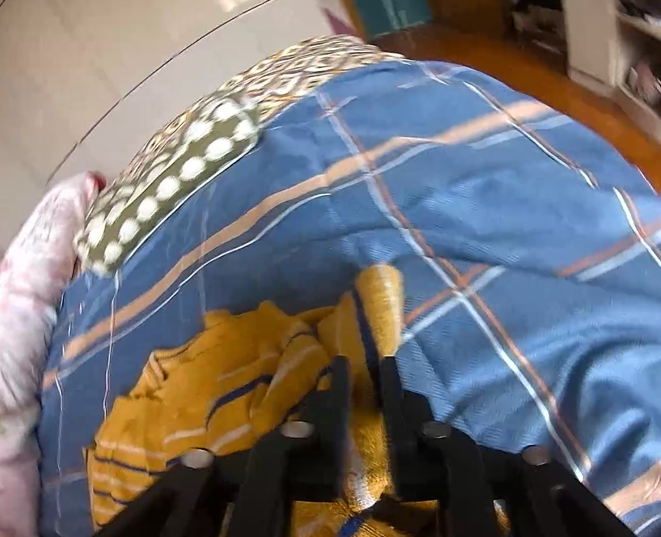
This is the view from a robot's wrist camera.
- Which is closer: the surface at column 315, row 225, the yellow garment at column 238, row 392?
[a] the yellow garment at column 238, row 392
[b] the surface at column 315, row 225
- [a] the yellow garment at column 238, row 392
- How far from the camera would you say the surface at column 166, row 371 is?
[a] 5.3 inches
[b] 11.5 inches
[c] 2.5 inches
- [b] 11.5 inches
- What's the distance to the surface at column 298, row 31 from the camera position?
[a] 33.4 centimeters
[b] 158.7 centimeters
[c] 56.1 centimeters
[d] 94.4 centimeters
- [b] 158.7 centimeters
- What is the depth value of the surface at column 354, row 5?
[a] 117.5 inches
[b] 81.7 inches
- [b] 81.7 inches
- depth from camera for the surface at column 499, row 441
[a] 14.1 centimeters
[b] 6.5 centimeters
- [a] 14.1 centimeters
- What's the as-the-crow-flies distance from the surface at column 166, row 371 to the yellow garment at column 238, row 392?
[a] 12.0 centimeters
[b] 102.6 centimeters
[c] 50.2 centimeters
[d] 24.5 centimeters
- [a] 12.0 centimeters
